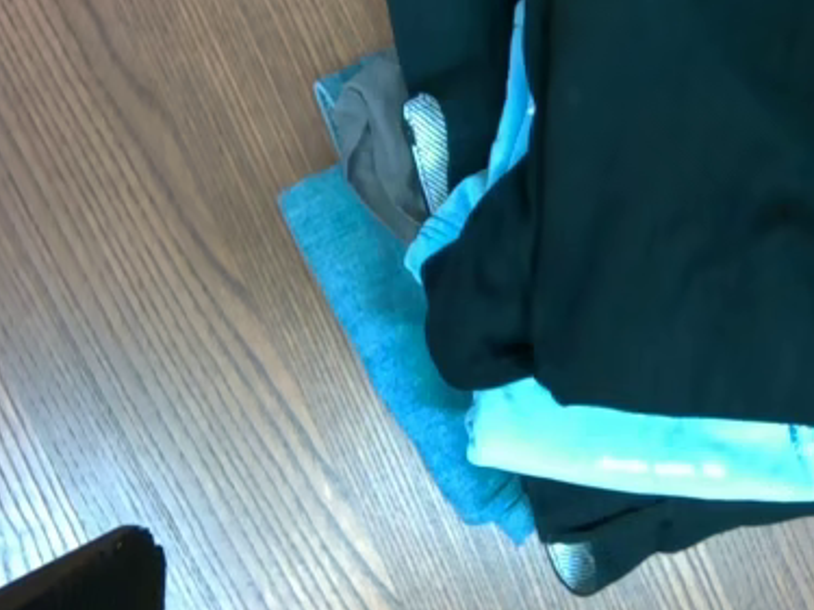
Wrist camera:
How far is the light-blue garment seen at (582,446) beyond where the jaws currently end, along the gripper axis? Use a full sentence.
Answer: Along the gripper's pointing direction, the light-blue garment seen at (582,446) lies ahead of the fingertips by 15.5 cm.
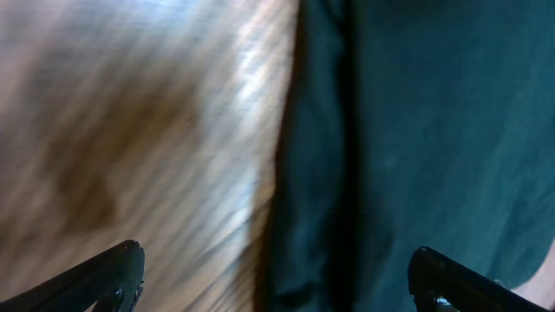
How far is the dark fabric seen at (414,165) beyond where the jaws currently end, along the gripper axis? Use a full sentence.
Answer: Along the gripper's pointing direction, the dark fabric seen at (414,165) lies ahead of the fingertips by 4.9 cm.
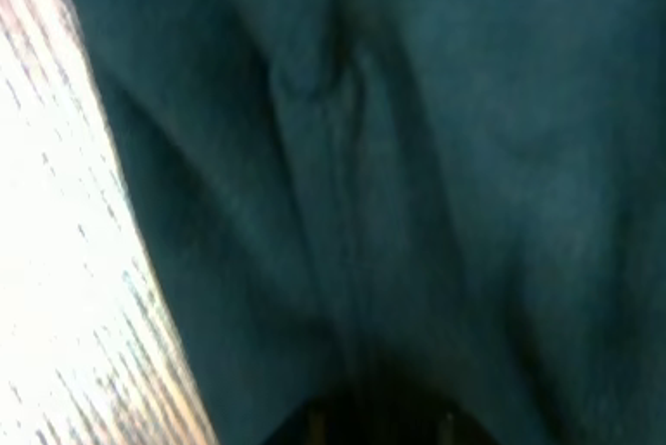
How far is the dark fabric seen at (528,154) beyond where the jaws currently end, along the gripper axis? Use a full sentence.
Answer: Along the gripper's pointing direction, the dark fabric seen at (528,154) lies ahead of the fingertips by 3.1 cm.
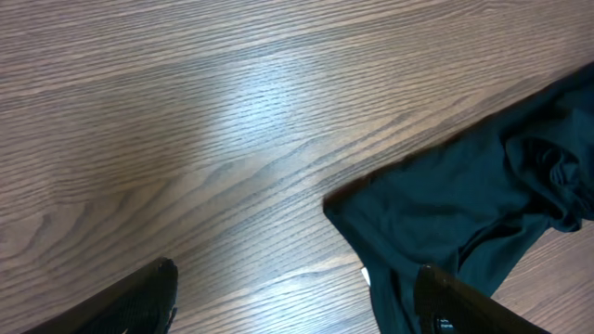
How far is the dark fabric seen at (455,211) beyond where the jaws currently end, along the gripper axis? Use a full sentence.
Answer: Along the gripper's pointing direction, the dark fabric seen at (455,211) lies ahead of the fingertips by 18.8 cm.
